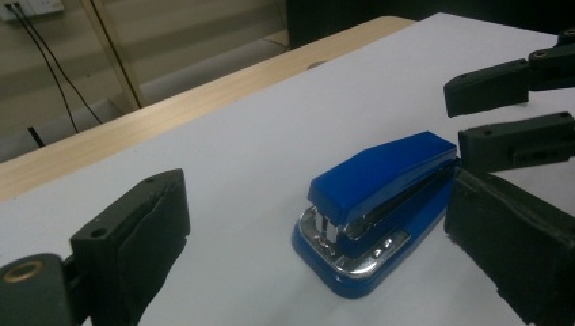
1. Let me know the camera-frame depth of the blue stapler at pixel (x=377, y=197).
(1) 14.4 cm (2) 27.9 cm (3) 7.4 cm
1
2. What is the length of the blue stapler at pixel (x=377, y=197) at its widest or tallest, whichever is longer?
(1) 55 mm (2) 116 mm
2
